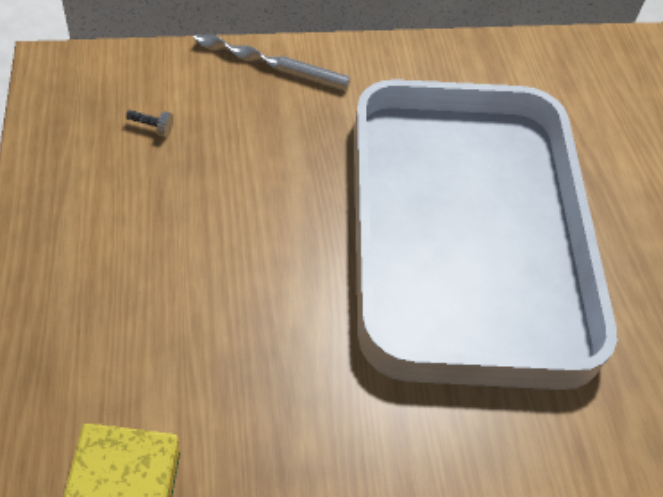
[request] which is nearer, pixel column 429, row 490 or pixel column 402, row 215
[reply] pixel column 429, row 490
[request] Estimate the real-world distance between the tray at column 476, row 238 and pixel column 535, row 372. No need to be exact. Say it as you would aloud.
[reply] twelve centimetres
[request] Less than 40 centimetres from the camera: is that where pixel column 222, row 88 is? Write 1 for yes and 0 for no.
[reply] 0
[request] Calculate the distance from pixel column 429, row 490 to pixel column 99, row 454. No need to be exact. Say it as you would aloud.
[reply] nineteen centimetres
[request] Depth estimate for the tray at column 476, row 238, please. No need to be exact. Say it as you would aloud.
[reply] sixty-one centimetres
